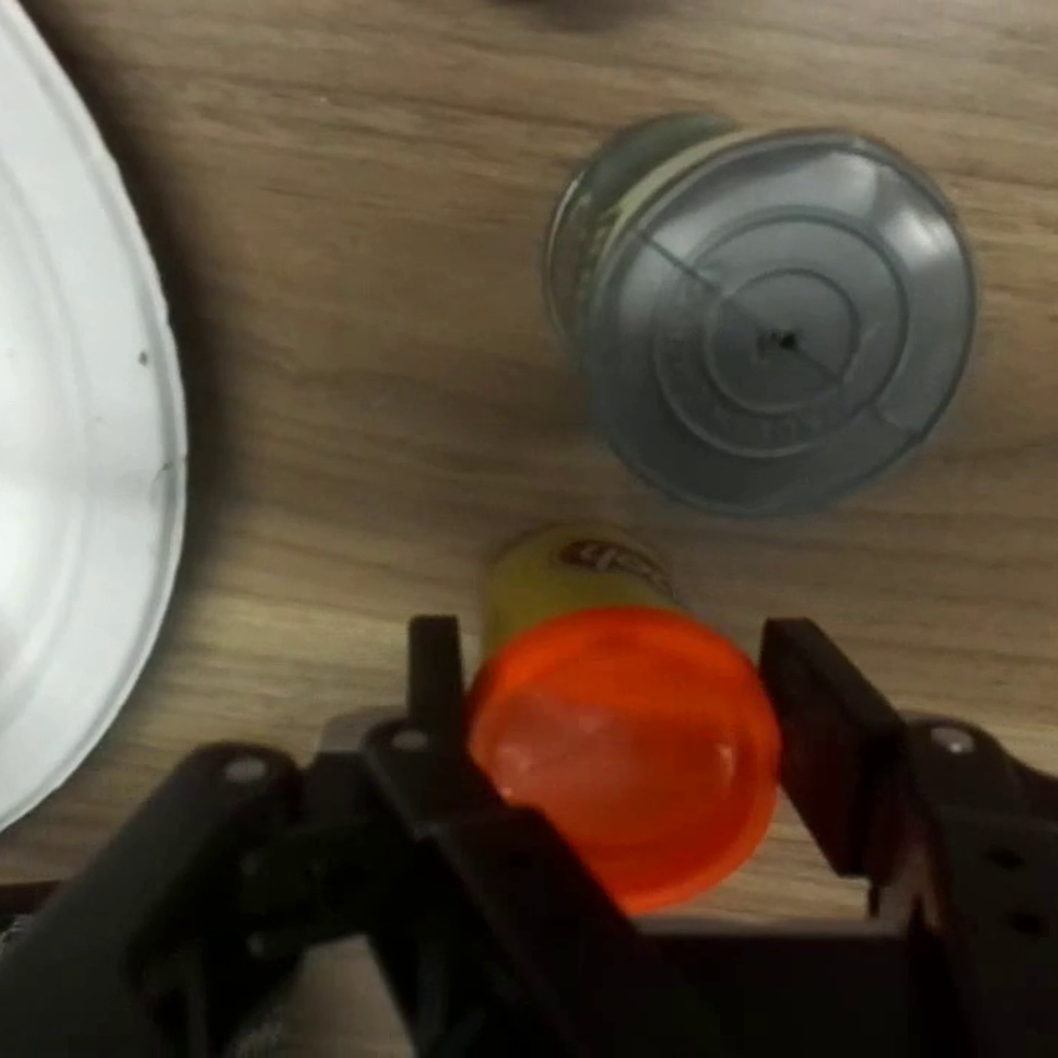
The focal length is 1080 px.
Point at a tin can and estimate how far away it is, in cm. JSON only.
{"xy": [757, 252], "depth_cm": 12.1}
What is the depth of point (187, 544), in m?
0.209
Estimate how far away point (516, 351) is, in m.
0.192
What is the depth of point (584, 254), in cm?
14.5
